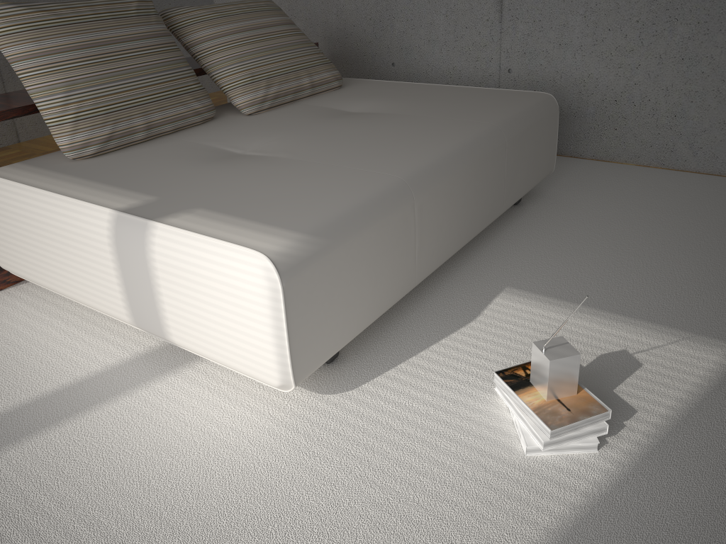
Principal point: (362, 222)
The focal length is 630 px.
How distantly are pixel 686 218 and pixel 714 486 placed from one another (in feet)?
5.62

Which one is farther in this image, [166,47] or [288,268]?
[166,47]

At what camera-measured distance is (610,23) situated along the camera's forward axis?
11.4ft

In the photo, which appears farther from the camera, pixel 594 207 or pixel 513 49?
pixel 513 49

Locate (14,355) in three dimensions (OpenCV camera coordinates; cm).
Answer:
(-120, 46, 216)

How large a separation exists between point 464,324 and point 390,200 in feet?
1.77

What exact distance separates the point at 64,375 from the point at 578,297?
1.80 metres

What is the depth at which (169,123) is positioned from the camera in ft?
9.02

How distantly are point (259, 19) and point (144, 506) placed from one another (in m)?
2.51

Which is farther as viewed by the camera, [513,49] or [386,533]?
[513,49]

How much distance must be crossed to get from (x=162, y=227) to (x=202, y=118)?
1216mm

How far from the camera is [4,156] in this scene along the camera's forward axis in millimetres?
4583

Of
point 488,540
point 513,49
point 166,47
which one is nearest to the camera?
point 488,540

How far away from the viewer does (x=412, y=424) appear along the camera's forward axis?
1741 mm

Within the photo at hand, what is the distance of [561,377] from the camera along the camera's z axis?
164 cm

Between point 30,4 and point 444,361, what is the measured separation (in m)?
2.13

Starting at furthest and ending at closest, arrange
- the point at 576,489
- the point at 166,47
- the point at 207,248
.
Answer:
the point at 166,47 → the point at 207,248 → the point at 576,489

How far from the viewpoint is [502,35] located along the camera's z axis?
152 inches

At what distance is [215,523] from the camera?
4.81ft

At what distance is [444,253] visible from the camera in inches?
93.5

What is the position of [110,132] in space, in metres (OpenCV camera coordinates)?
(-1.01, -0.36, 2.52)

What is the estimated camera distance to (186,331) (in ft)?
6.22

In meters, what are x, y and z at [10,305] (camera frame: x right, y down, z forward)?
(-1.40, 0.33, 2.49)
